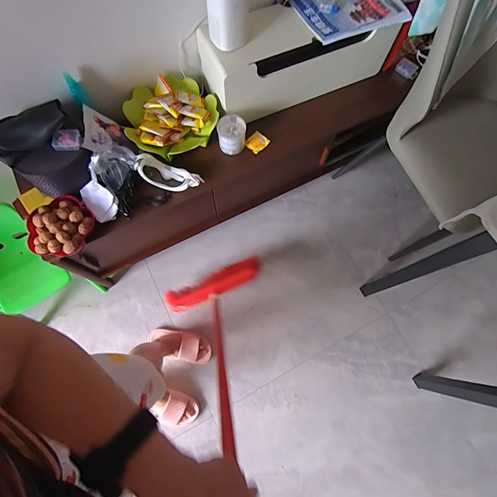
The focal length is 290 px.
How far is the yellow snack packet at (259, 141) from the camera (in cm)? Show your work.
Endpoints: (263, 135), (250, 150)
Real size ≈ 6.7 cm
Size in the image = sqrt((263 - 250)^2 + (150 - 135)^2) = 20 px
Depth = focal length * real size / size in the image = 290 * 6.7 / 20 = 97.2 cm
